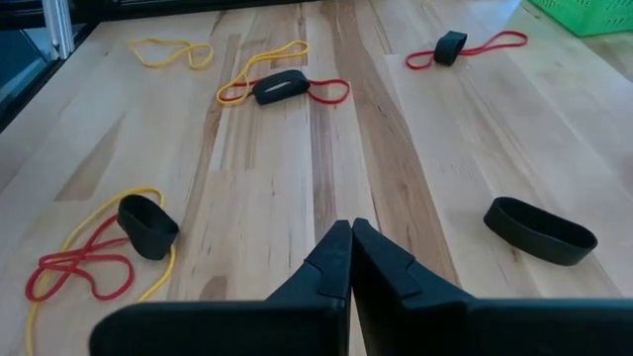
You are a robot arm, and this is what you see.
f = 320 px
Prompt: Give the depth of the point at (72, 88) relative to the camera.
Response: The camera is 36.8 centimeters from the point at (72, 88).

Prompt: Give the depth of the point at (463, 246) relative to the camera.
Response: The camera is 21.0 centimeters from the point at (463, 246).

Prompt: Give the depth of the point at (182, 161) relative to the camera.
Response: The camera is 27.9 centimeters from the point at (182, 161).

Prompt: Give the depth of the point at (496, 164) relative to the camera.
Response: The camera is 25.3 centimeters from the point at (496, 164).

Prompt: Give the depth of the point at (87, 64) relative to the camera.
Response: The camera is 40.3 centimeters from the point at (87, 64).

